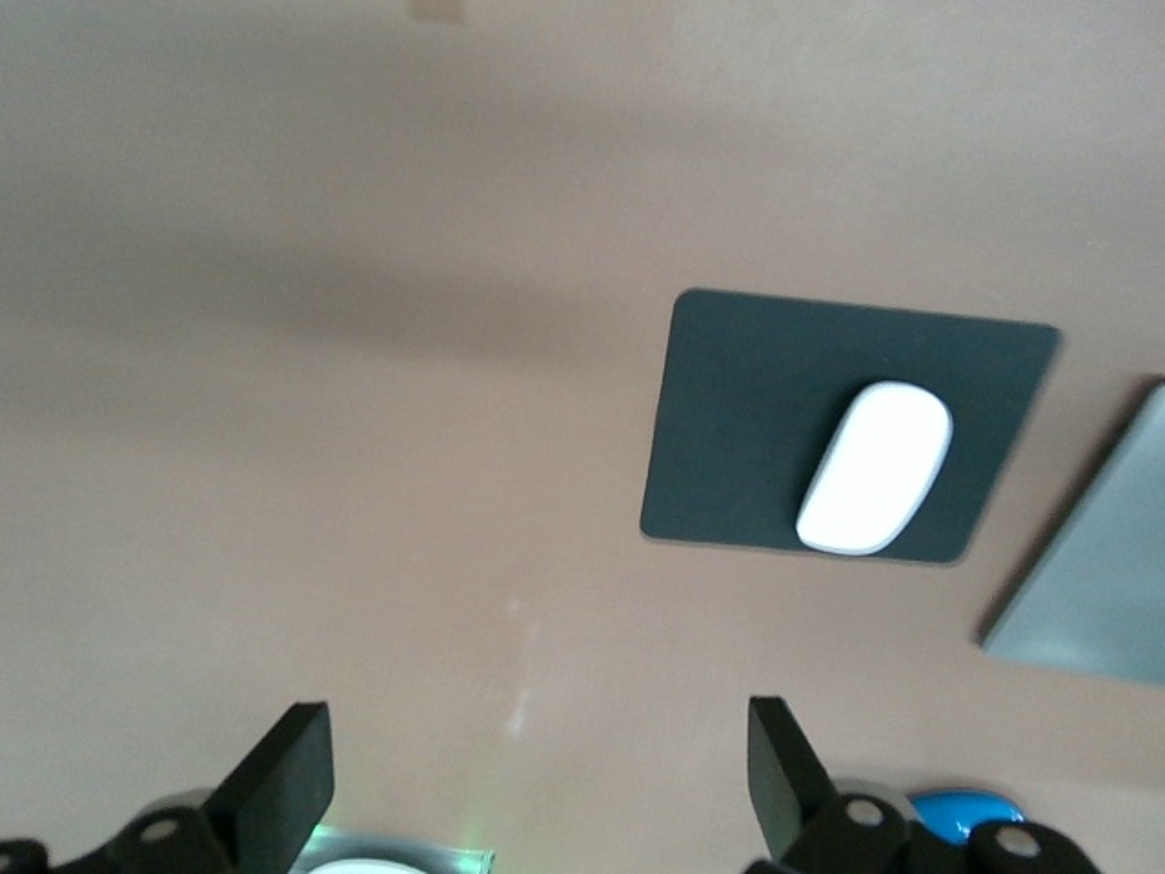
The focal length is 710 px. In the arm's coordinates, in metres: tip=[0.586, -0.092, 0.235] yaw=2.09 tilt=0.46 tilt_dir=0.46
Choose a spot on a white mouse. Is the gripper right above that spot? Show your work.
White mouse: at (887, 447)
Where the gripper would land: (580, 321)
Offset right in the picture ≈ 0.165 m
Offset up in the picture ≈ -0.063 m
Picture right, in the arm's axes = (cos(yaw), sin(yaw)) = (cos(2.09), sin(2.09)) = (-0.496, 0.868)
Picture up, in the arm's axes = (-sin(yaw), cos(yaw)) = (-0.868, -0.496)
Move = offset right × picture right + offset up × picture up = 0.165 × (-0.496, 0.868) + (-0.063) × (-0.868, -0.496) = (-0.027, 0.174) m
Target = tip + move = (0.586, -0.092) + (-0.027, 0.174) = (0.559, 0.082) m
Distance to move = √((-0.027)² + 0.174²) = 0.176 m
Lined up (within 0.02 m)? 0.176 ≥ 0.02, so no
